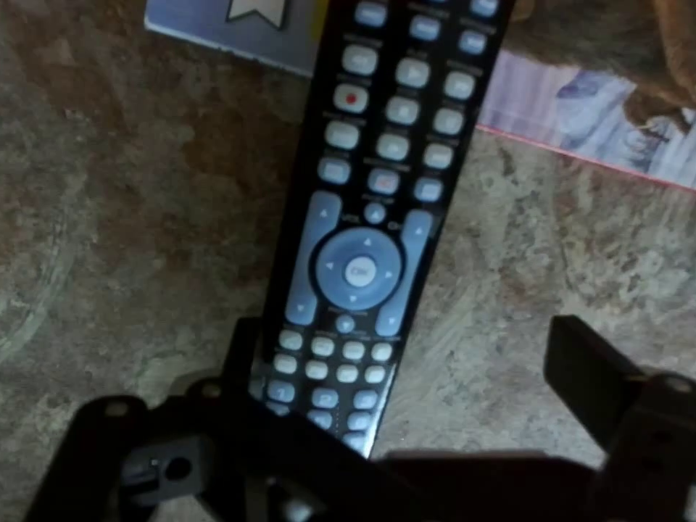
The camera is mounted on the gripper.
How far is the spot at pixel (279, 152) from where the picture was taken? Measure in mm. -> ~165 mm
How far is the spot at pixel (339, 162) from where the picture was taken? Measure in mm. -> ~134 mm
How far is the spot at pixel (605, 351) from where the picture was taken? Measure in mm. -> ~136 mm
